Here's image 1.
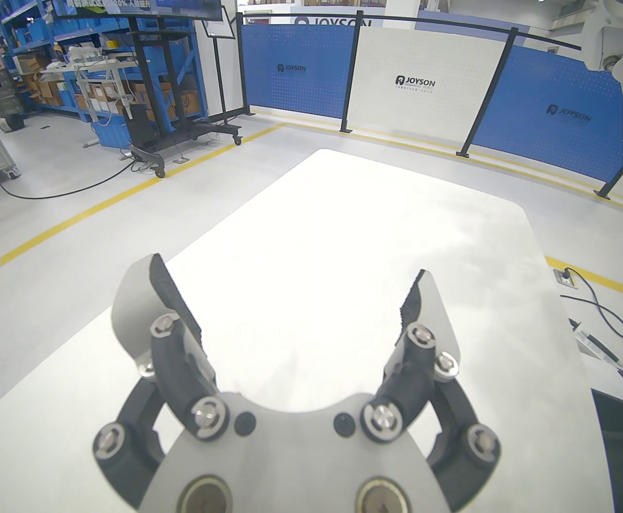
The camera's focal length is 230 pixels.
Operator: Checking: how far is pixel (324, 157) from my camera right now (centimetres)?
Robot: 70.6
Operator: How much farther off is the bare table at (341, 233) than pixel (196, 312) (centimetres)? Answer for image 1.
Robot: 15.1
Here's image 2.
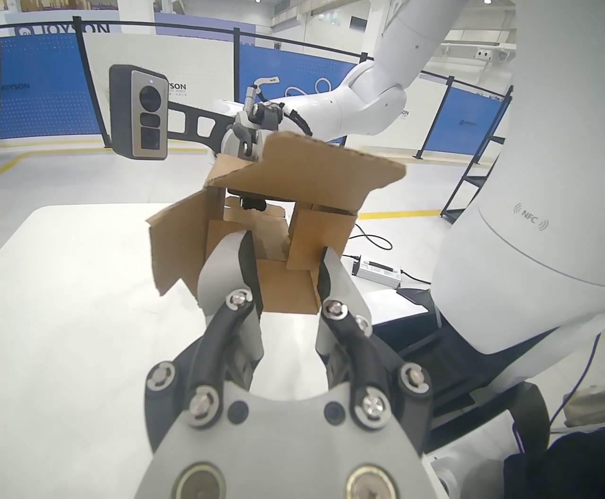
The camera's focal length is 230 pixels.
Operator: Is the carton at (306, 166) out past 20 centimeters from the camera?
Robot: No.
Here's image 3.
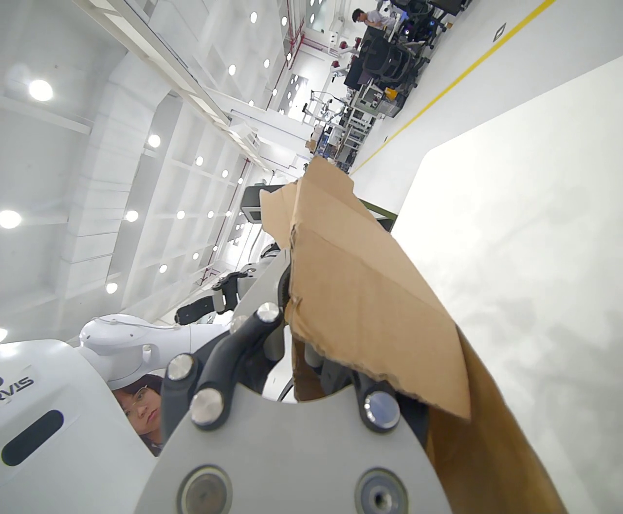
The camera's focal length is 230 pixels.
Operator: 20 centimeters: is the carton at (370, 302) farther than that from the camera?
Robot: No.
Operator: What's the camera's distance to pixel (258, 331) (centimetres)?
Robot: 7.9
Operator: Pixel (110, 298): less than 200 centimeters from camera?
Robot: No.
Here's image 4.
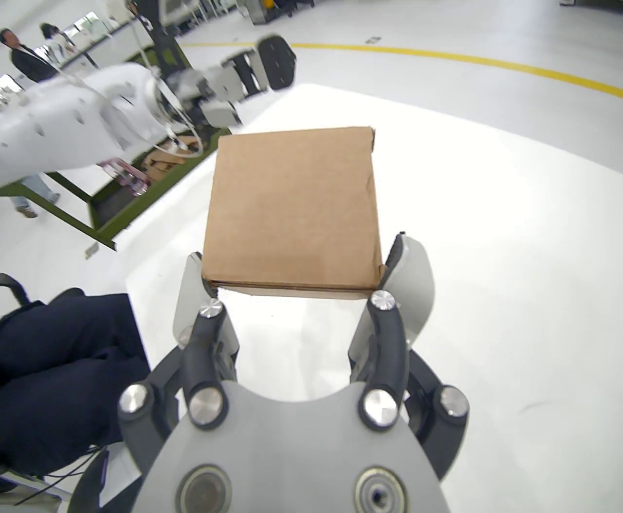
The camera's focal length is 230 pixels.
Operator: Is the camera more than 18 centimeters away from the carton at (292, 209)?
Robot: No.
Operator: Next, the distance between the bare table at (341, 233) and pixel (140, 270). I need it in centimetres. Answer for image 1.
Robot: 38.5
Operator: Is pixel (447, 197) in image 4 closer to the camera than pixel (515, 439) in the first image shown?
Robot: No.
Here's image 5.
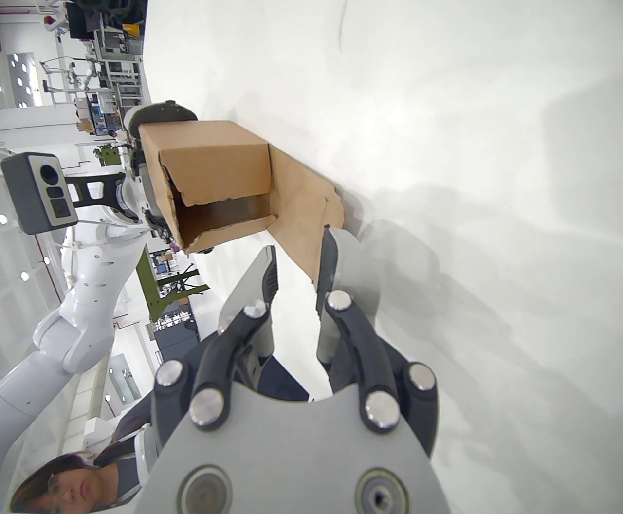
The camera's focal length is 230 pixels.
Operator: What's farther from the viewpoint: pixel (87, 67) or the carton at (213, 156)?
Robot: pixel (87, 67)
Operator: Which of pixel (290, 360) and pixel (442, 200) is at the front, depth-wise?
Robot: pixel (442, 200)
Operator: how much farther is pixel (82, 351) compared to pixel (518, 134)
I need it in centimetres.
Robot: 33.3
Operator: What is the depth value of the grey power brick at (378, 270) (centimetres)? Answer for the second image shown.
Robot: 130.9
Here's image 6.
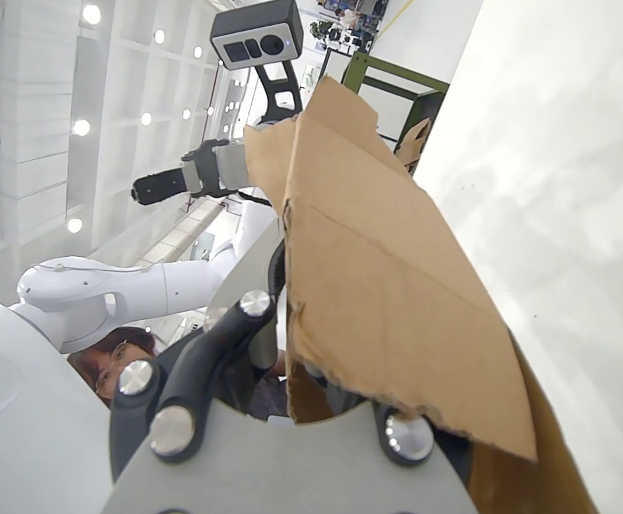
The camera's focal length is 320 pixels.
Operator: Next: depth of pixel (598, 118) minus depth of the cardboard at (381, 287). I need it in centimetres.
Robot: 16.6
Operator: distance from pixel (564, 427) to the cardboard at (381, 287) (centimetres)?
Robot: 25.6
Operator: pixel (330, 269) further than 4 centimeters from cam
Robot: Yes.
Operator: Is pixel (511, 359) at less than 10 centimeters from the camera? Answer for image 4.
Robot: No.
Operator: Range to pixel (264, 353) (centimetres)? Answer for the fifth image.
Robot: 8.7
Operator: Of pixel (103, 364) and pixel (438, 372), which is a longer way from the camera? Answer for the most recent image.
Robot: pixel (103, 364)
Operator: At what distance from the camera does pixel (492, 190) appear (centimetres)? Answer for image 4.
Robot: 28.2
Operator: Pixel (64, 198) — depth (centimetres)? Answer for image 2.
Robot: 158.9
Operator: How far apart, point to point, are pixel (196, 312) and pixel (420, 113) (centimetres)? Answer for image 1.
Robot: 316.1
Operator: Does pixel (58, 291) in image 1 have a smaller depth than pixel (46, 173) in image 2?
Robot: Yes.
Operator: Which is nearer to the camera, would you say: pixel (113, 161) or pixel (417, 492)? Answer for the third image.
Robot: pixel (417, 492)
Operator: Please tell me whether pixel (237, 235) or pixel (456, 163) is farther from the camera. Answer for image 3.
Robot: pixel (237, 235)
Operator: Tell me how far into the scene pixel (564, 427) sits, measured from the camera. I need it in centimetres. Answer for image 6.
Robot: 23.3
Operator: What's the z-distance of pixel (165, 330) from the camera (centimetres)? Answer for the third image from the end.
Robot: 34.1
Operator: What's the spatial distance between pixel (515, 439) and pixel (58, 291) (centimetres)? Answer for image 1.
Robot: 156.7
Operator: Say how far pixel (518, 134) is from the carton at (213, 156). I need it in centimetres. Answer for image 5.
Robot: 16.0
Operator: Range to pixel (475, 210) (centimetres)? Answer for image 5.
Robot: 7.8
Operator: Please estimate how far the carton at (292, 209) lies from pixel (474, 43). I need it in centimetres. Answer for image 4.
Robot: 221.3
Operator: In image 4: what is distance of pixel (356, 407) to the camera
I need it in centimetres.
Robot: 5.7
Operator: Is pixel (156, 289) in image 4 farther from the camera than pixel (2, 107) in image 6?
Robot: No.
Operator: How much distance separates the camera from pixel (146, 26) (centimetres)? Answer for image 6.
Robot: 409.4
